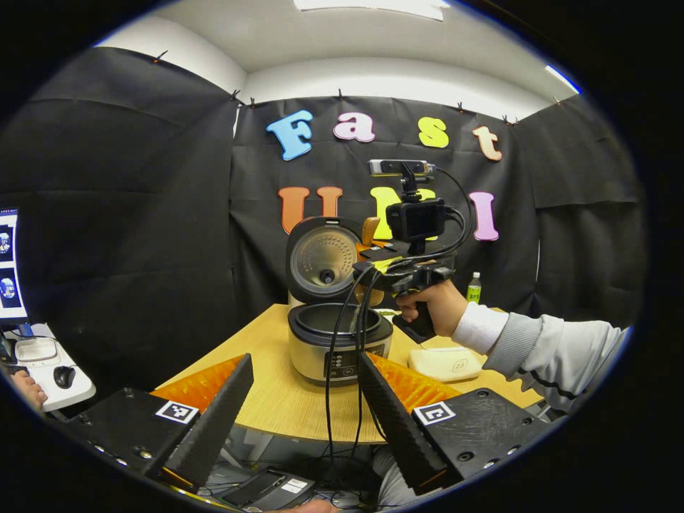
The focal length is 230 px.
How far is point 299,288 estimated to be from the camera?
0.551 m

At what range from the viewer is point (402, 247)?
299 mm

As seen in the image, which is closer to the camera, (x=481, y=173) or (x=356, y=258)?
(x=356, y=258)

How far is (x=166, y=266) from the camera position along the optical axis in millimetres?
732

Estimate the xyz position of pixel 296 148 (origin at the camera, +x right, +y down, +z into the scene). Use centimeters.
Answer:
(-23.2, -67.7, 110.4)

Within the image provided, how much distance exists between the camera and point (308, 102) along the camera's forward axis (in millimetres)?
1076

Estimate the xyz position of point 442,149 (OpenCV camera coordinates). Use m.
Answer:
(0.604, -0.689, 1.088)

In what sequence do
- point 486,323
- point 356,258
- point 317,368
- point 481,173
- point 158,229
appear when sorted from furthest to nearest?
point 481,173 > point 158,229 > point 356,258 > point 317,368 > point 486,323

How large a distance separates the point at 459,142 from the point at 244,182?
1.285 metres

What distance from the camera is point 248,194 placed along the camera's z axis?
3.544ft

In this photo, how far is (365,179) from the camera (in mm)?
1116

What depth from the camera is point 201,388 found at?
84 mm

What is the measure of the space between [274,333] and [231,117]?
52.37 inches

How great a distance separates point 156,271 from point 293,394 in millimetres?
767

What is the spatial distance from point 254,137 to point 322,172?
0.499 metres

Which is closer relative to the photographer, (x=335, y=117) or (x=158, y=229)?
(x=158, y=229)

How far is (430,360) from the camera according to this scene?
0.471 m
